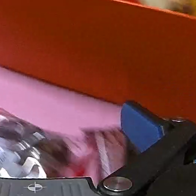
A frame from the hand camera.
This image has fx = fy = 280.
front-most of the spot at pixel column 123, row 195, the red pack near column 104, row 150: the spot at pixel column 123, row 195
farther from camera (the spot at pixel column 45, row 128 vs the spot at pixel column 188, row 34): the spot at pixel column 45, row 128
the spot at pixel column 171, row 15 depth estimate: 18 cm
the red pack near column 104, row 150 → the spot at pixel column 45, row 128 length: 7 cm
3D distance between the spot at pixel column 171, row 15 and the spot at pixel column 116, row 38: 5 cm
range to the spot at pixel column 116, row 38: 21 cm
